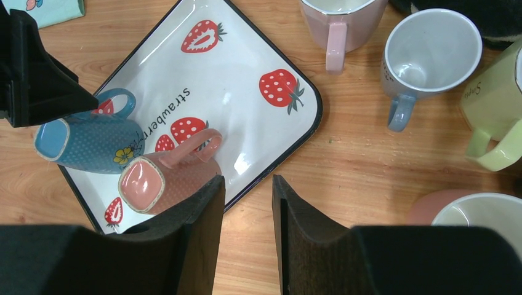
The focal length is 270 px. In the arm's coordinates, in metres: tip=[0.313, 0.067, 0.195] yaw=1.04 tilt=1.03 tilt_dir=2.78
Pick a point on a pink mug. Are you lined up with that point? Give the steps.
Pink mug: pixel (164, 175)
Going straight down, the gripper lands at: (293, 182)
Offset right in the picture ≈ -0.108 m
Offset up in the picture ≈ 0.005 m
Picture right, in the arm's axes = (cos(yaw), sin(yaw)) = (cos(1.04), sin(1.04)) = (0.506, 0.862)
Picture up, in the arm's axes = (-sin(yaw), cos(yaw)) = (-0.862, 0.506)
Move = offset right * picture right + offset up * picture up = -0.108 * (0.506, 0.862) + 0.005 * (-0.862, 0.506) = (-0.059, -0.091) m
Target = tip + move = (0.313, 0.067) + (-0.059, -0.091) = (0.254, -0.024) m
Distance to move = sqrt((-0.059)^2 + (-0.091)^2) = 0.108 m
Lined up (within 0.02 m)? 0.108 >= 0.02, so no
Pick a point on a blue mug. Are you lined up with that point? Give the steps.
Blue mug: pixel (89, 141)
Going straight down, the gripper lands at: (293, 182)
Offset right in the picture ≈ -0.224 m
Offset up in the picture ≈ 0.045 m
Picture right, in the arm's axes = (cos(yaw), sin(yaw)) = (cos(1.04), sin(1.04)) = (0.506, 0.862)
Picture up, in the arm's axes = (-sin(yaw), cos(yaw)) = (-0.862, 0.506)
Move = offset right * picture right + offset up * picture up = -0.224 * (0.506, 0.862) + 0.045 * (-0.862, 0.506) = (-0.152, -0.170) m
Target = tip + move = (0.313, 0.067) + (-0.152, -0.170) = (0.161, -0.103) m
Distance to move = sqrt((-0.152)^2 + (-0.170)^2) = 0.228 m
Lined up (within 0.02 m)? 0.228 >= 0.02, so no
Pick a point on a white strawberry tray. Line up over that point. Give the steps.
White strawberry tray: pixel (207, 74)
Going straight down, the gripper lands at: (293, 182)
Offset right in the picture ≈ -0.114 m
Offset up in the picture ≈ 0.147 m
Picture right, in the arm's axes = (cos(yaw), sin(yaw)) = (cos(1.04), sin(1.04)) = (0.506, 0.862)
Picture up, in the arm's axes = (-sin(yaw), cos(yaw)) = (-0.862, 0.506)
Move = offset right * picture right + offset up * picture up = -0.114 * (0.506, 0.862) + 0.147 * (-0.862, 0.506) = (-0.184, -0.024) m
Target = tip + move = (0.313, 0.067) + (-0.184, -0.024) = (0.129, 0.043) m
Distance to move = sqrt((-0.184)^2 + (-0.024)^2) = 0.186 m
Lined up before the move (within 0.02 m)? 0.186 >= 0.02, so no
